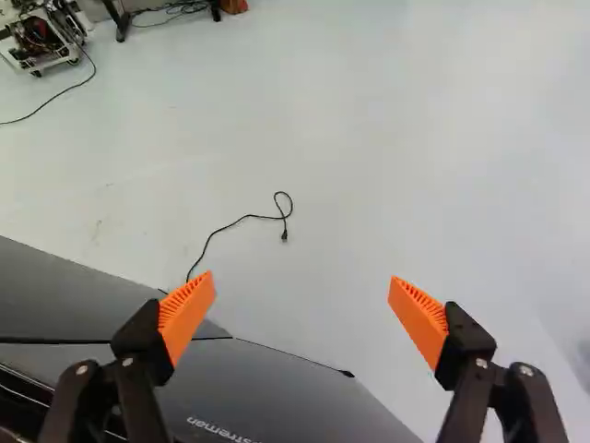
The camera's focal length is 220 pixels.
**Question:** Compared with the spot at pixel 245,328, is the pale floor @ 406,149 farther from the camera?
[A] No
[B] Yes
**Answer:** [B] Yes

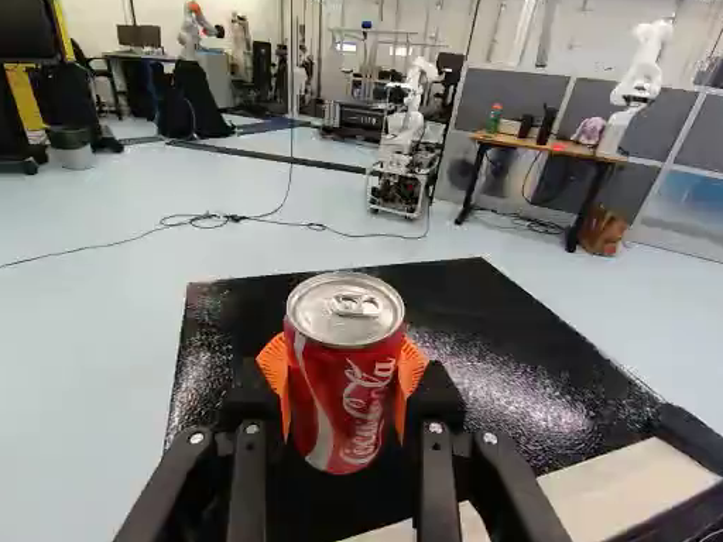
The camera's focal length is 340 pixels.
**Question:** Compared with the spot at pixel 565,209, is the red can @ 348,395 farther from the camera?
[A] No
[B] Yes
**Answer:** [A] No

